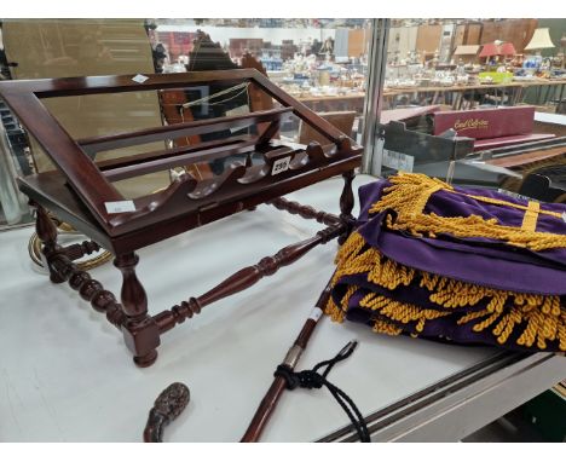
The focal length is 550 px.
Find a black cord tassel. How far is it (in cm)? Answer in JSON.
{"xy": [322, 381], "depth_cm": 71.9}
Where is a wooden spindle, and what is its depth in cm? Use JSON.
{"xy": [246, 278], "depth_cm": 84.5}
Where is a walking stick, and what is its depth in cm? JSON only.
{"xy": [281, 380], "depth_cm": 72.1}
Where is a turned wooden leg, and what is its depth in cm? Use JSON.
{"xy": [137, 313], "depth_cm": 72.5}
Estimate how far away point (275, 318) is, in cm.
87.6
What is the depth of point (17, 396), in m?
0.728
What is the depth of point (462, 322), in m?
0.752
